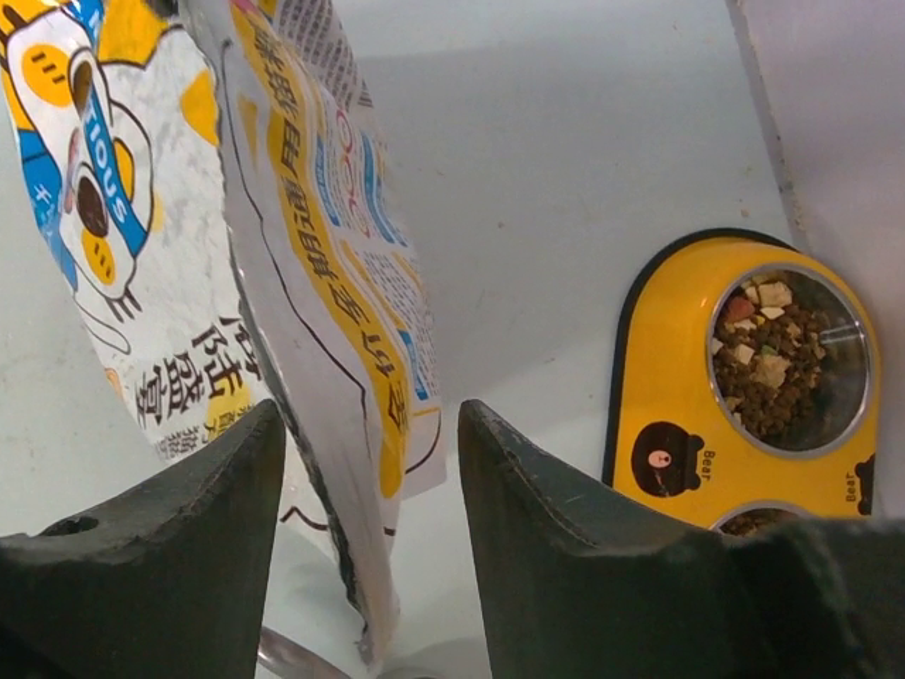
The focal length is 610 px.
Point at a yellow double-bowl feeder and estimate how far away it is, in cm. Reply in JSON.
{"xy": [721, 477], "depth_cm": 40.8}
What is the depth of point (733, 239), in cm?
47.3
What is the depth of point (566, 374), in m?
0.446
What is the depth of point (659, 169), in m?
0.479
